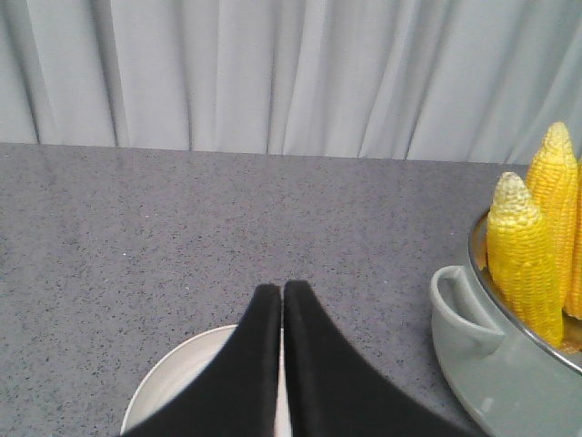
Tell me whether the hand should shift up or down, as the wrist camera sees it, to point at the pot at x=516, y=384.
down
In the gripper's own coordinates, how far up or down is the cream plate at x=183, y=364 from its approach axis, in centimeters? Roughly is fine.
21 cm down
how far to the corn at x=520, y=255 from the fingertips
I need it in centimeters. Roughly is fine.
28 cm
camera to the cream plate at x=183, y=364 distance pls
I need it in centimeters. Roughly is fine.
41 cm
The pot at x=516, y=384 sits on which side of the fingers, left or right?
right
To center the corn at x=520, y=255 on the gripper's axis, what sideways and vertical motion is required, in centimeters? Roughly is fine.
18 cm right; 9 cm down
